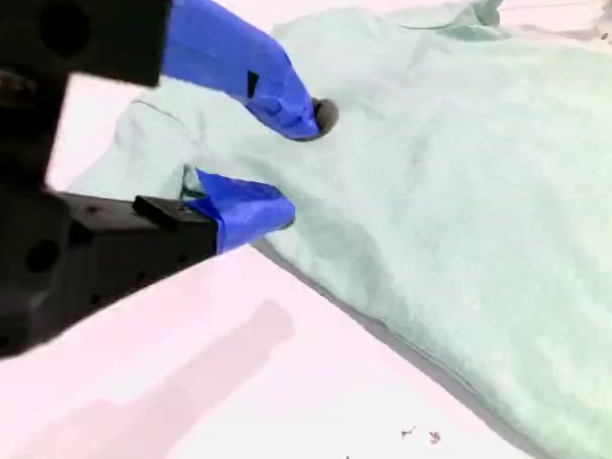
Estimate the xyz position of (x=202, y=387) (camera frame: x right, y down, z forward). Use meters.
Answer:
(-0.023, 0.035, 0.087)

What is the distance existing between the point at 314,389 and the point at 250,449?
0.059 feet

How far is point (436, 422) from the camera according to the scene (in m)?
0.082

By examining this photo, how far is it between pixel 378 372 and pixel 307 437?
2.1 centimetres

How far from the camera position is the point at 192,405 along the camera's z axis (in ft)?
0.279

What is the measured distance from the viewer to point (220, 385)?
8.8 centimetres

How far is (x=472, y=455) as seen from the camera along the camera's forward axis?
7.8 centimetres

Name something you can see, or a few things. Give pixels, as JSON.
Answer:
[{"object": "tshirt", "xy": [468, 190]}]

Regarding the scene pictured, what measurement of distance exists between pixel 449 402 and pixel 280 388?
37mm

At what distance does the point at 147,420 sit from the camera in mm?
83

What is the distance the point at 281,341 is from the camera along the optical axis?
0.310 feet

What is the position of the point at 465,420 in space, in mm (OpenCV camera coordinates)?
(34, 40, 82)

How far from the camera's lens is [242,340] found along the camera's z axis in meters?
0.095

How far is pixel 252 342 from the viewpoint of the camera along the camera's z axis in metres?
0.094
